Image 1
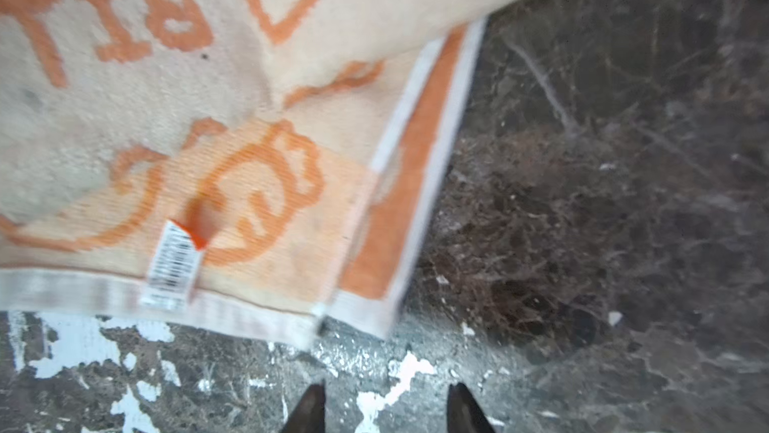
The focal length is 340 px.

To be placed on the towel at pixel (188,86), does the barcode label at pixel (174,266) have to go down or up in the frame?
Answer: up
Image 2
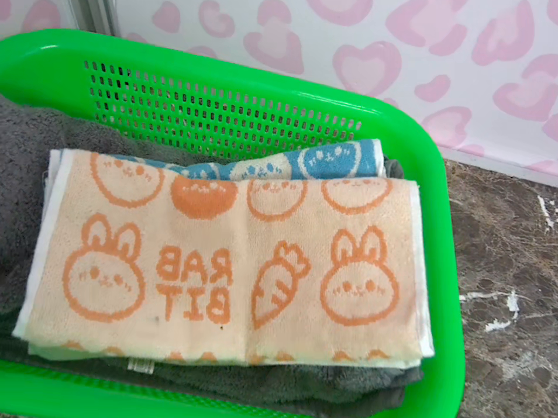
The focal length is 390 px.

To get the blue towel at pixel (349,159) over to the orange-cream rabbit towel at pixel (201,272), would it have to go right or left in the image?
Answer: left
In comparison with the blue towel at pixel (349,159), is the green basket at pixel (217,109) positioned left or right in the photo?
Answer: left
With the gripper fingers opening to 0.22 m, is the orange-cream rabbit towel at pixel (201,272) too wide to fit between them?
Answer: No
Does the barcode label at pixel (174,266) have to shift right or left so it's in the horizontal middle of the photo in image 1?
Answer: right
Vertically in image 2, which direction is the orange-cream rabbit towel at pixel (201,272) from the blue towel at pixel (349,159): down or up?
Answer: down
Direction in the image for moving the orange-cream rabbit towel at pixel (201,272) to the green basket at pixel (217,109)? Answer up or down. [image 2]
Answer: up
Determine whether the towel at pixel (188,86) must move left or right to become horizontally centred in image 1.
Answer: right
